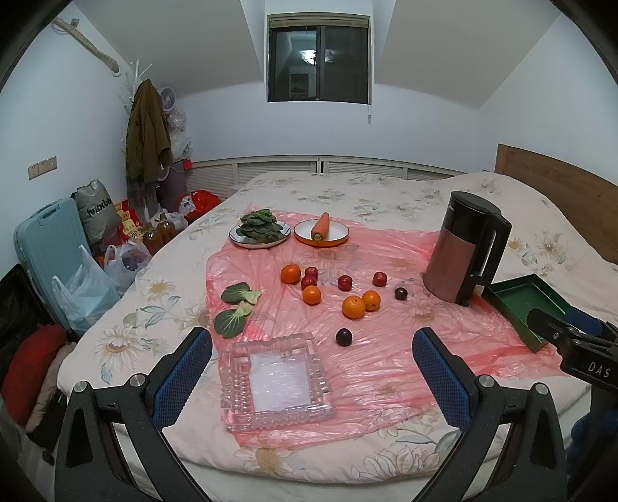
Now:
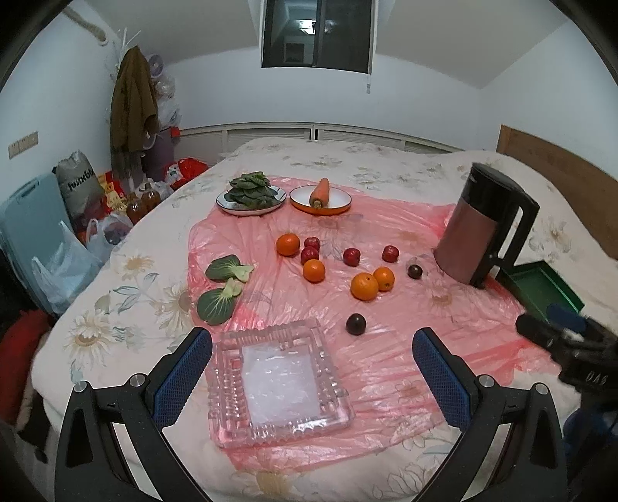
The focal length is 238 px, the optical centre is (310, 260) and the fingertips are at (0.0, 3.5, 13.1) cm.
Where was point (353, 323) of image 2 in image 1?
[341, 336]
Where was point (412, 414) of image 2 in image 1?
[386, 408]
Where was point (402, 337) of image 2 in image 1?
[383, 347]
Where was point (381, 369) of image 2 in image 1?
[363, 372]
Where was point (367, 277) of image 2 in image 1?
[355, 299]
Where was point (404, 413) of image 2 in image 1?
[379, 407]
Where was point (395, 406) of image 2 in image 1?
[372, 401]
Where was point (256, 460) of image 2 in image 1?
[256, 440]
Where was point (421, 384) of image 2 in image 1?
[397, 385]
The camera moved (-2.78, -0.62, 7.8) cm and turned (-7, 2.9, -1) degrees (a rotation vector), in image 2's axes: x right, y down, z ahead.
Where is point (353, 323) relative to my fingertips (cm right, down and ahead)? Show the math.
Same point in image 1: (341, 336)
Lens distortion: small
With the camera's turn undone = (341, 336) rotated by (7, -2.9, 1) degrees = (327, 305)
Parallax in x = 327 − 353 = -26 px
Pixels from centre = 327 − 310 = 17 px
Depth = (focal length × move right − pixels from centre × move ahead) / parallax = (238 × (-2.78) − 17 × 7.8) / (-26) = (-661.64 − 132.6) / (-26) = -794.24 / (-26) = 30.5 cm
Right of the camera ≈ 5.8 cm
Down from the camera ≈ 8.3 cm
Offset = (right, down, depth) − fingertips = (5.8, 8.3, 30.5) − (0.0, 3.5, 13.1) = (5.8, 4.8, 17.4) cm
Between the fingers? no
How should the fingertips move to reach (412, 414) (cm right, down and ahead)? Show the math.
Same point in image 1: (386, 408)
Lens distortion: too large to triangulate
Estimated depth ≈ 20.3 cm
Right of the camera ≈ 11.2 cm
Down from the camera ≈ 16.9 cm
Offset = (right, down, depth) − fingertips = (11.2, 16.9, 20.3) − (0.0, 3.5, 13.1) = (11.2, 13.4, 7.2) cm
Between the fingers? no
